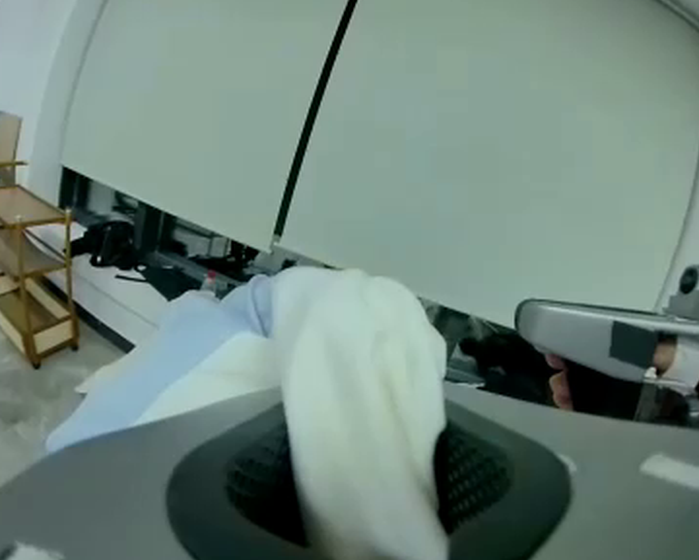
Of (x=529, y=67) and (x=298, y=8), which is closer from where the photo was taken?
(x=529, y=67)

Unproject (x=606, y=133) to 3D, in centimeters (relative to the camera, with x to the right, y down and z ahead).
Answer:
(106.9, -58.6, 86.1)

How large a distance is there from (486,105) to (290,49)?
0.857 meters

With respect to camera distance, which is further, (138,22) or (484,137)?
(138,22)

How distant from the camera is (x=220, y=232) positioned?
1278mm

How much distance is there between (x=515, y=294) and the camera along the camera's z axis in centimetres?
110.6

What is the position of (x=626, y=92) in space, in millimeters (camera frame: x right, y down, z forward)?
(1189, -778, 788)

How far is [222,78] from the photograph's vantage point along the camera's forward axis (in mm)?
1105

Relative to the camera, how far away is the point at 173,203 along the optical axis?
4.275 feet

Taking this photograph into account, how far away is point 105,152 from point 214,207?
2.920 ft

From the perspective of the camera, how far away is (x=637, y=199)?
35.35 inches

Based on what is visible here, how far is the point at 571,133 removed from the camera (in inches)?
35.35

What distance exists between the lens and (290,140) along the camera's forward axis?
1115 millimetres

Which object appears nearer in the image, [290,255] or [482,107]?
[482,107]

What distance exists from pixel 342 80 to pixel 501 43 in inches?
26.74

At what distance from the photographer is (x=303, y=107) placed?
1.069 meters

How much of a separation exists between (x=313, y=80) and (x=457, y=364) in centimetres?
150.1

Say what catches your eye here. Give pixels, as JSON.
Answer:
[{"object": "wooden shelf", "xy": [24, 261]}]
